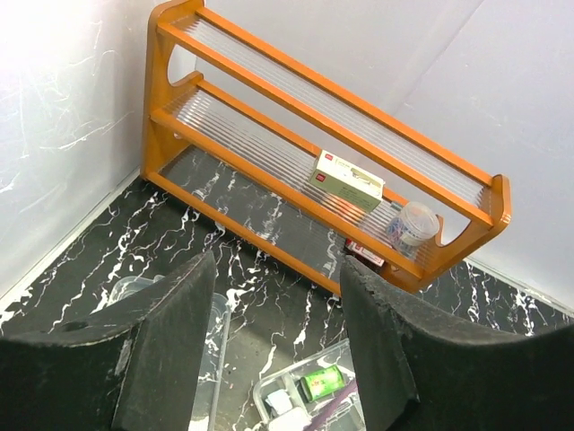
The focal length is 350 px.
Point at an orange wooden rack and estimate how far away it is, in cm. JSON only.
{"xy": [192, 116], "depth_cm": 57.1}
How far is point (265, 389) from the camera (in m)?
0.498
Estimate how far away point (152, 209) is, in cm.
61.0
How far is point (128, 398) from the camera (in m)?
0.068
